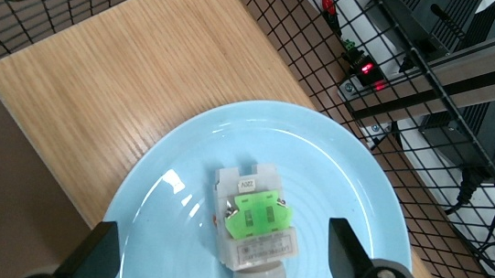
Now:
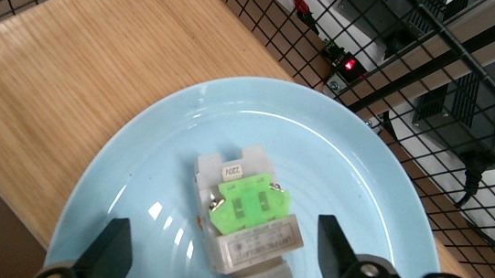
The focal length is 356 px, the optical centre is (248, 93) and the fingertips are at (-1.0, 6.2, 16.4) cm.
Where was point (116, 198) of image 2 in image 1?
[149, 193]
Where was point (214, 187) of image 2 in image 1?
[231, 197]
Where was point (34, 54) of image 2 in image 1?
[88, 61]
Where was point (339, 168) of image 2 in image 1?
[339, 185]
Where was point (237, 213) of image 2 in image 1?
[247, 222]
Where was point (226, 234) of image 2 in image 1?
[237, 239]
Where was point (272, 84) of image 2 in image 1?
[290, 108]
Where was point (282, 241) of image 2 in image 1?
[281, 249]
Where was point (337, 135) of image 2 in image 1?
[341, 156]
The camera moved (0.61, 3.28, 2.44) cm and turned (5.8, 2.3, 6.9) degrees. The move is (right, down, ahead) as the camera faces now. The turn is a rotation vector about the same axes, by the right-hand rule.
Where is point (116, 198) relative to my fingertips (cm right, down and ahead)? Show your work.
Match in image 1: (149, 193)
Lens distortion: small
Without the rotation = (149, 193) rotated by (-5.8, -2.3, -6.9) degrees = (145, 247)
Parallax in y = 247 - 198 = 49 px
Pixels from centre = 247 - 93 = 154 px
Depth = (focal length * move down - pixels from centre * move ahead) / parallax = (356 * 3.28 - 154 * 2.44) / 49 = (1167.68 - 375.76) / 49 = 791.92 / 49 = 16.2 cm
Right of the camera = (x - centre x) * depth / focal length = (116 - 248) * 16.2 / 356 = -6.0 cm
Down from the camera = (y - centre y) * depth / focal length = (198 - 93) * 16.2 / 356 = 4.8 cm
From the fingertips = (right, down, depth) - fingertips = (-6.0, 4.8, 16.2) - (-1.0, 6.2, 16.4) = (-5.0, -1.4, -0.2) cm
If I closed now, would that point be between the fingertips? maybe
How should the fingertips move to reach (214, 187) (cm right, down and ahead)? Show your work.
Match in image 1: (231, 197)
Lens distortion: small
Without the rotation = (231, 197) rotated by (-5.8, -2.3, -6.9) degrees = (231, 240)
Parallax in y = 240 - 187 = 53 px
Pixels from centre = 240 - 93 = 147 px
Depth = (focal length * move down - pixels from centre * move ahead) / parallax = (356 * 3.28 - 147 * 2.44) / 53 = (1167.68 - 358.68) / 53 = 809 / 53 = 15.3 cm
Right of the camera = (x - centre x) * depth / focal length = (214 - 248) * 15.3 / 356 = -1.5 cm
Down from the camera = (y - centre y) * depth / focal length = (187 - 93) * 15.3 / 356 = 4.0 cm
From the fingertips = (right, down, depth) - fingertips = (-1.5, 4.0, 15.3) - (-1.0, 6.2, 16.4) = (-0.5, -2.2, -1.1) cm
If I closed now, would that point be between the fingertips? no
